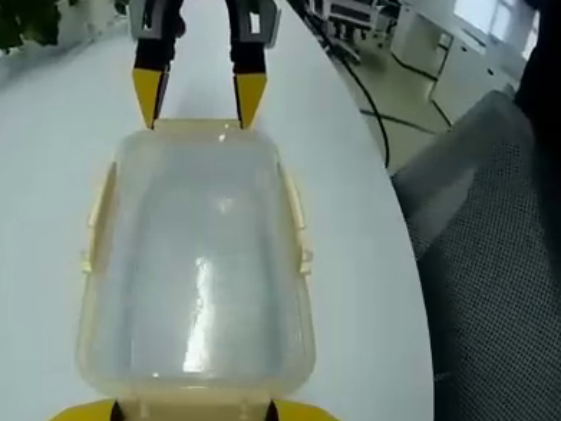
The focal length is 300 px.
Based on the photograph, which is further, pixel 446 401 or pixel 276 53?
pixel 276 53

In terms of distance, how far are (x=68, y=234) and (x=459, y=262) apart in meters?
0.365

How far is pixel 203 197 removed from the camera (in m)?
0.230

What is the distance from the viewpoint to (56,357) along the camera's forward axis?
149 millimetres

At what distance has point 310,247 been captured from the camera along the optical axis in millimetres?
252

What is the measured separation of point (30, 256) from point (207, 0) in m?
0.917

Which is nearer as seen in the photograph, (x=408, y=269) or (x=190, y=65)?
(x=408, y=269)

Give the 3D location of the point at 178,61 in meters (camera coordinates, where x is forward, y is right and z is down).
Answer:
(0.441, -0.151, -0.254)

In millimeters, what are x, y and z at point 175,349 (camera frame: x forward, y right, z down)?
(156, -59, 81)

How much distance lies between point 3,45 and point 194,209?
627mm

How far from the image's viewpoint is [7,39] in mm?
360

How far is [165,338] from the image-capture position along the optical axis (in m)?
0.159

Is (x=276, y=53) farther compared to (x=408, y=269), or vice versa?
(x=276, y=53)

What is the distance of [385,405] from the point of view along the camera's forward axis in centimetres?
17.9

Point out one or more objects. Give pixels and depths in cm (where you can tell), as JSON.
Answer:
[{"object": "clear plastic food container", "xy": [194, 259]}, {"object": "end latch", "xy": [194, 417], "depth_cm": 9.3}, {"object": "grey mesh chair", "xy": [517, 288]}]

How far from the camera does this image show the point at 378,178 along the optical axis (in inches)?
13.03

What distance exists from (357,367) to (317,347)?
0.035m

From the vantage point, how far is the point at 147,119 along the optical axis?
0.200m
